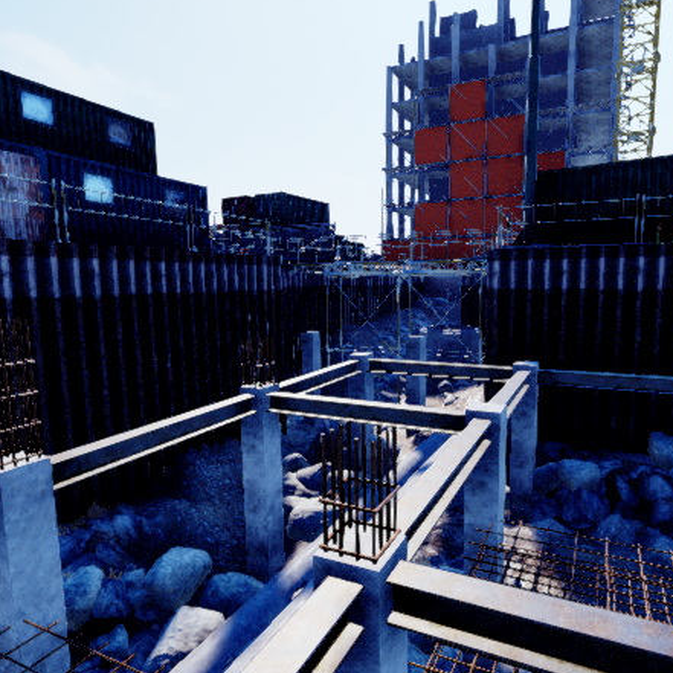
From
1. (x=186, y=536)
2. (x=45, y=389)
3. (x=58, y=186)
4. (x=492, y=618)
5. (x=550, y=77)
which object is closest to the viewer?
(x=492, y=618)

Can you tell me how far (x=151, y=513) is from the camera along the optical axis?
13.1 metres

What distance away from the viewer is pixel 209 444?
52.4ft

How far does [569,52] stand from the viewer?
47.3 meters

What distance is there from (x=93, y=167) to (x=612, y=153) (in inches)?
1906

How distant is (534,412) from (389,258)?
46018 mm

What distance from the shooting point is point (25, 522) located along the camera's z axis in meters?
6.50

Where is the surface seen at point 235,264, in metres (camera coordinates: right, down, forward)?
(-3.27, -2.39, 16.68)

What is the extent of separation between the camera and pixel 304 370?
22050 millimetres

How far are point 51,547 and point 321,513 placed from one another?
23.1 ft

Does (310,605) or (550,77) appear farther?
(550,77)

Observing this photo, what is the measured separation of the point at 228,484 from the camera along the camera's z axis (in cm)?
1506

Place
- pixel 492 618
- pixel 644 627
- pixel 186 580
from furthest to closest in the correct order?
pixel 186 580 > pixel 492 618 > pixel 644 627

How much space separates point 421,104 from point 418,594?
59.5 metres

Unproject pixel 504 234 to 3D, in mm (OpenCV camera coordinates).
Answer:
(17973, -10855, 50523)

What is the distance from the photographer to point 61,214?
562 inches

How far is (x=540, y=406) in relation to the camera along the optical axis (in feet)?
48.3

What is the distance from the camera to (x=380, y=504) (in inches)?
152

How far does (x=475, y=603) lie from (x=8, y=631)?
6.23 meters

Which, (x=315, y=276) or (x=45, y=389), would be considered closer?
(x=45, y=389)

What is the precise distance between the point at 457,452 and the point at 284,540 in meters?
7.57

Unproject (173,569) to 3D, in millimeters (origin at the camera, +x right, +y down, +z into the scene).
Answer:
(-3082, 4483, 9631)

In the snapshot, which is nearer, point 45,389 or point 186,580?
point 186,580
